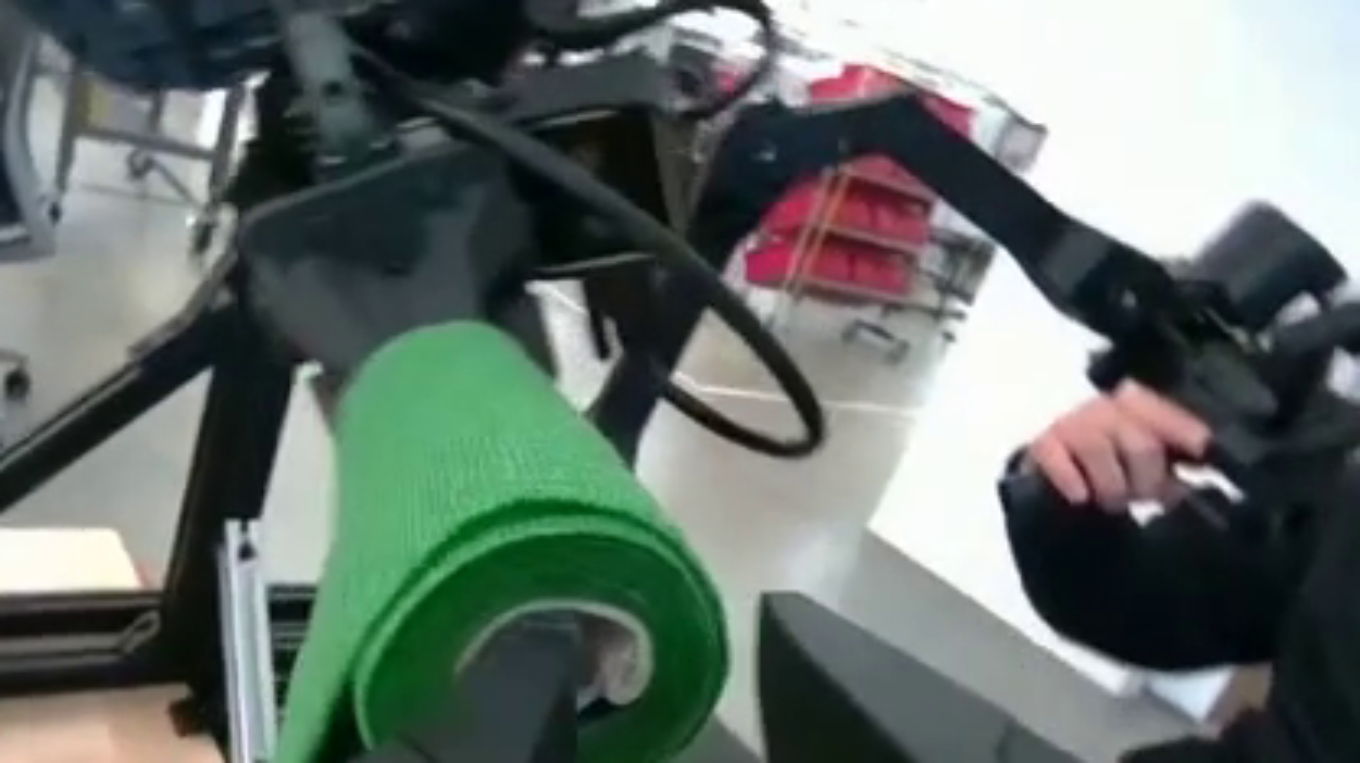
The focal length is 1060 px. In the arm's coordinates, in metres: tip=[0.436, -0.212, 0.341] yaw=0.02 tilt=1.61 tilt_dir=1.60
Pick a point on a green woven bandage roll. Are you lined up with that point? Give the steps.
Green woven bandage roll: at (556, 529)
Where the gripper would land if lowered straight down: (655, 642)
Offset right in the picture ≈ -0.013 m
Offset up in the picture ≈ 0.002 m
Picture right, in the arm's axes = (cos(yaw), sin(yaw)) = (cos(0.02), sin(0.02)) = (1.000, 0.020)
Picture up, in the arm's axes = (-sin(yaw), cos(yaw)) = (-0.020, 1.000)
Move = offset right × picture right + offset up × picture up = -0.013 × (1.000, 0.020) + 0.002 × (-0.020, 1.000) = (-0.013, 0.002) m
Goal = tip + move = (0.436, -0.212) + (-0.013, 0.002) = (0.423, -0.210) m
Distance to move = √((-0.013)² + 0.002²) = 0.013 m
Lined up (within 0.02 m)? 0.013 < 0.02, so yes
